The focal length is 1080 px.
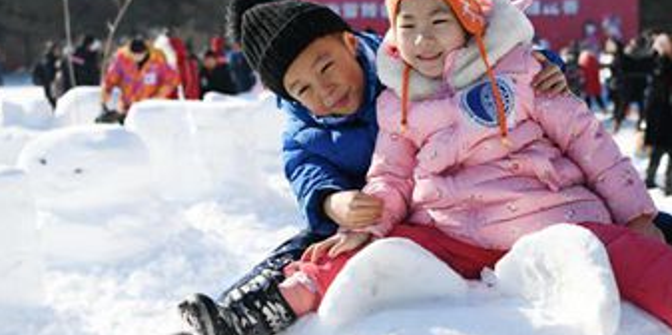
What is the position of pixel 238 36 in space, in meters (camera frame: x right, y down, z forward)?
(-0.26, -0.35, 2.93)

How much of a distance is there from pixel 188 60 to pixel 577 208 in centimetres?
1220

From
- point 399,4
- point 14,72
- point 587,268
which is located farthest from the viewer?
point 14,72

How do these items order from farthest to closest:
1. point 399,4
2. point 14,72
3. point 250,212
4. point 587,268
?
point 14,72
point 250,212
point 399,4
point 587,268

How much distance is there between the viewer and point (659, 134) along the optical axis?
9.82 m

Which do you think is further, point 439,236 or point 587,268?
point 439,236

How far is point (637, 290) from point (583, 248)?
187mm

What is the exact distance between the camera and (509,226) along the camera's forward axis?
98.7 inches

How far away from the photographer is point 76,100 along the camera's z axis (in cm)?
1271

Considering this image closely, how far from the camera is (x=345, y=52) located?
9.36 feet

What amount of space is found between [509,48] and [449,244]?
0.49m

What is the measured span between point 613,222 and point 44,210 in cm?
614

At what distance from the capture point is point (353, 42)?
9.61ft

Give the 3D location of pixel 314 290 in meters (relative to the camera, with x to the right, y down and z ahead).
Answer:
(-0.05, 0.28, 2.46)

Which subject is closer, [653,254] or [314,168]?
[653,254]

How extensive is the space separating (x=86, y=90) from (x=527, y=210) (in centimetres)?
1094

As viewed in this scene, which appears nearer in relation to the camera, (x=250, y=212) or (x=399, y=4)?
(x=399, y=4)

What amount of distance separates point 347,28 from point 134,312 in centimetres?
439

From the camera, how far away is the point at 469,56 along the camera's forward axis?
2545 millimetres

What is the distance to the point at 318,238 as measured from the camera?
2847 mm

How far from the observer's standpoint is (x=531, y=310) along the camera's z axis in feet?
7.34

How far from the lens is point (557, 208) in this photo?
2.53m

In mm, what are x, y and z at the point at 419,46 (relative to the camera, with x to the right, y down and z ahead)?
(195, -281, 2517)
